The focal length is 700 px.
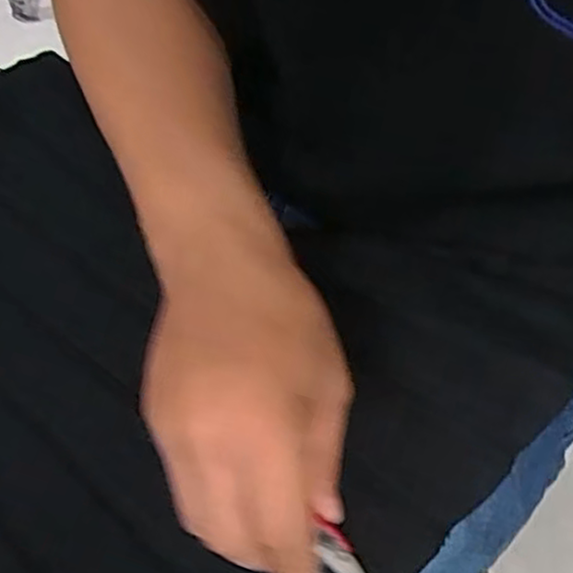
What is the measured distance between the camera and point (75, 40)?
355 mm

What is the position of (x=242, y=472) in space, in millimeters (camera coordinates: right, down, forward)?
(-17, 69, 258)

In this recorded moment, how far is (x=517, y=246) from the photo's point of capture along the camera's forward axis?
1.208 ft

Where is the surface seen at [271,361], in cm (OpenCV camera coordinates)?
(-0.6, 2.8, 26.5)

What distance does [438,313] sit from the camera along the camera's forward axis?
372 millimetres

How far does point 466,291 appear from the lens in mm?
367

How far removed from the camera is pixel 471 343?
1.165 ft

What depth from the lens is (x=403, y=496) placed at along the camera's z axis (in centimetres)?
33.6

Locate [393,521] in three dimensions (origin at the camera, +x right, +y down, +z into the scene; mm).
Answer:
(50, 111, 332)

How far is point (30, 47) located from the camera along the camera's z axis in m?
0.728

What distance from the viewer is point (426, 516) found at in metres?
0.331

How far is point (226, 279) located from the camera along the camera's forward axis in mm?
288
